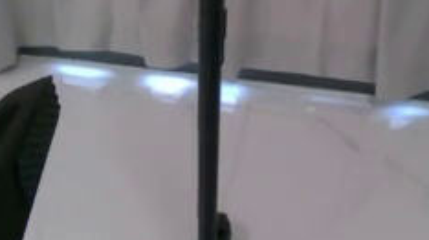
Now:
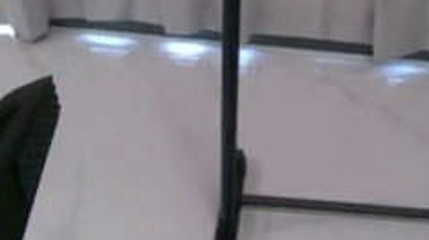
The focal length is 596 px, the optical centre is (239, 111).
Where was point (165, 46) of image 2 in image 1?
[146, 80]
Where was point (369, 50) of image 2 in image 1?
[371, 89]
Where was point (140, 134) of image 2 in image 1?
[112, 189]
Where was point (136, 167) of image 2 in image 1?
[105, 231]
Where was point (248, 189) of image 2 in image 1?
out of view
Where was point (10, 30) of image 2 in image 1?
out of view
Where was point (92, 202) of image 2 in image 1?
out of view
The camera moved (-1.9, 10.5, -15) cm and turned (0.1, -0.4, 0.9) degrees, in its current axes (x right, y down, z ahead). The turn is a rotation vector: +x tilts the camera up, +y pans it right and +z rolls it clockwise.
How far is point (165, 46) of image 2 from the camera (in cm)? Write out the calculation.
In image 1: (146, 80)
Lens distortion: small
Corrected for the turn = (146, 80) rotated by (-0.1, 0.4, -0.9) degrees = (150, 83)
Parallax in y = 83 - 46 = 37 px
Pixels from centre = 83 - 111 = -28 px
Depth = (focal length * move down - pixels from centre * move ahead) / parallax = (596 * 10.5 - (-28) * (-15)) / 37 = (6258 - 420) / 37 = 5838 / 37 = 157.8 cm
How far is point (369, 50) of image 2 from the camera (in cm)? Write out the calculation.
In image 1: (371, 89)
Lens distortion: small
Corrected for the turn = (371, 89) rotated by (-0.1, 0.4, -0.9) degrees = (375, 88)
Parallax in y = 88 - 50 = 38 px
Pixels from centre = 88 - 111 = -23 px
Depth = (focal length * move down - pixels from centre * move ahead) / parallax = (596 * 10.5 - (-23) * (-15)) / 38 = (6258 - 345) / 38 = 5913 / 38 = 155.6 cm
